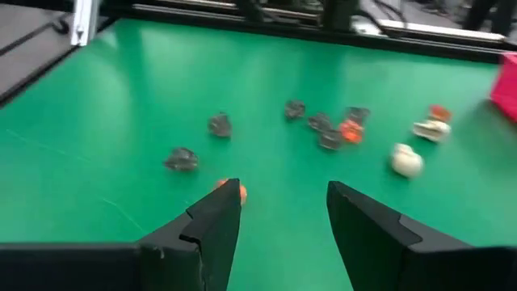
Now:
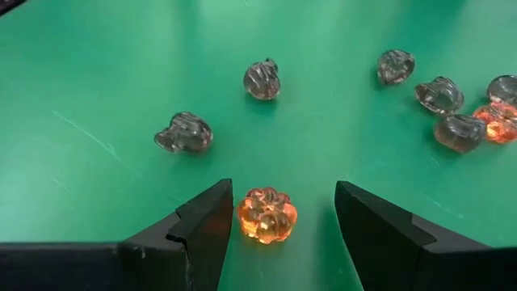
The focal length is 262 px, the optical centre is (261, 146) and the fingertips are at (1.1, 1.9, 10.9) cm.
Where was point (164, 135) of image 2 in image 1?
[168, 161]
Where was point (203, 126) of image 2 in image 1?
[192, 154]
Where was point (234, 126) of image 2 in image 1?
[207, 153]
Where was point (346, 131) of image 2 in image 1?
[273, 147]
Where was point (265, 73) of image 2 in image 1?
[221, 120]
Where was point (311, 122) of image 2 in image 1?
[253, 145]
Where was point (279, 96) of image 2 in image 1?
[231, 132]
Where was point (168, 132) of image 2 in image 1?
[171, 158]
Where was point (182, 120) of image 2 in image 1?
[179, 151]
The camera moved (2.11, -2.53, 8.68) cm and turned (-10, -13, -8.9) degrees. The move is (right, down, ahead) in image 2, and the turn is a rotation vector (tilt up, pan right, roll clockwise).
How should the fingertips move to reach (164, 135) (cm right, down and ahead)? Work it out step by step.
Match in image 1: (168, 161)
Lens distortion: small
Corrected for the turn = (168, 161) rotated by (10, 13, 8.9) degrees = (233, 106)
Disparity in x = 233 - 164 = 69 px
Pixels from centre = 233 - 261 = -28 px
Depth = (focal length · move right - pixels from centre · move ahead) / disparity = (262 · 2.11 - (-28) · 8.68) / 69 = (552.82 - (-243.04)) / 69 = 795.86 / 69 = 11.5 cm
Right of the camera = (x - centre x) · depth / focal length = (164 - 261) · 11.5 / 262 = -4.3 cm
Down from the camera = (y - centre y) · depth / focal length = (135 - 146) · 11.5 / 262 = -0.5 cm
Offset = (right, down, depth) - fingertips = (-4.3, -0.5, 11.5) - (1.1, 1.9, 10.9) = (-5.4, -2.4, 0.6) cm
Between the fingers? no
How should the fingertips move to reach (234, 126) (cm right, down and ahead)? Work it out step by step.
Match in image 1: (207, 153)
Lens distortion: small
Corrected for the turn = (207, 153) rotated by (10, 13, 8.9) degrees = (270, 103)
Disparity in x = 270 - 234 = 36 px
Pixels from centre = 270 - 261 = 9 px
Depth = (focal length · move right - pixels from centre · move ahead) / disparity = (262 · 2.11 - 9 · 8.68) / 36 = (552.82 - 78.12) / 36 = 474.7 / 36 = 13.2 cm
Right of the camera = (x - centre x) · depth / focal length = (234 - 261) · 13.2 / 262 = -1.4 cm
Down from the camera = (y - centre y) · depth / focal length = (126 - 146) · 13.2 / 262 = -1.0 cm
Offset = (right, down, depth) - fingertips = (-1.4, -1.0, 13.2) - (1.1, 1.9, 10.9) = (-2.5, -2.9, 2.3) cm
Between the fingers? no
